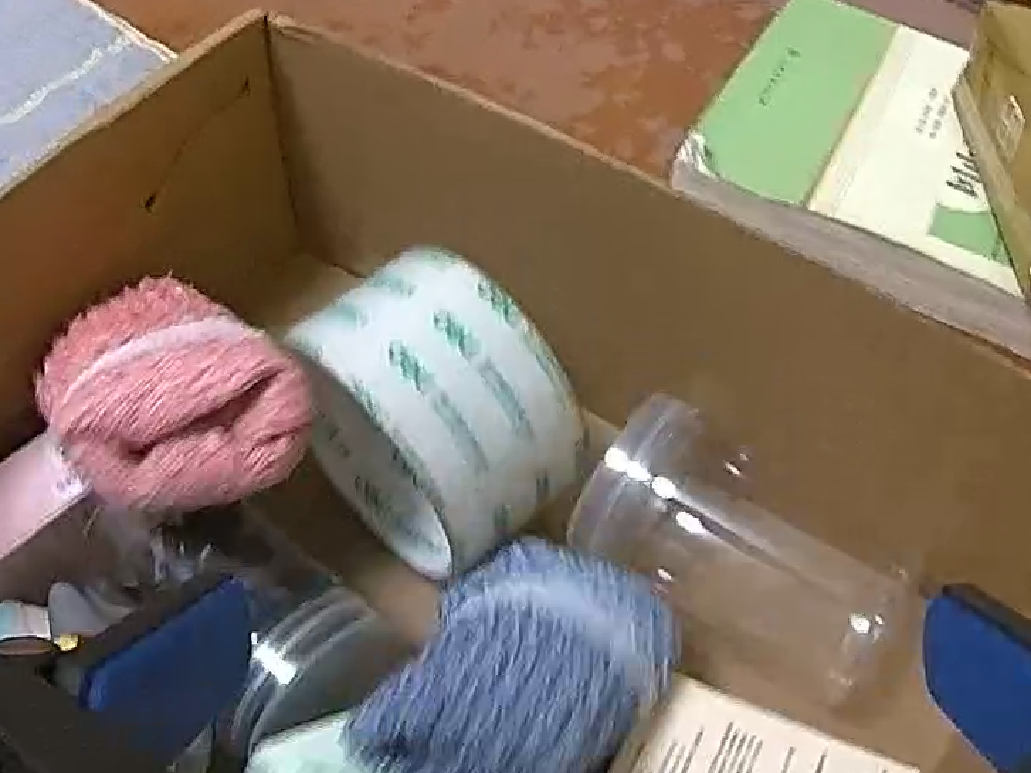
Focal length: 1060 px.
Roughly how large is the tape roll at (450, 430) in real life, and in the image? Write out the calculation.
True size ≈ 7.5 cm
Edge pixels: (353, 289), (521, 530)
Size in the image = √((521 − 353)² + (530 − 289)²) = 294 px
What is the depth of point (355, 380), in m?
0.247
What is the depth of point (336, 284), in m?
0.365
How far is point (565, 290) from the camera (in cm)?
30.3
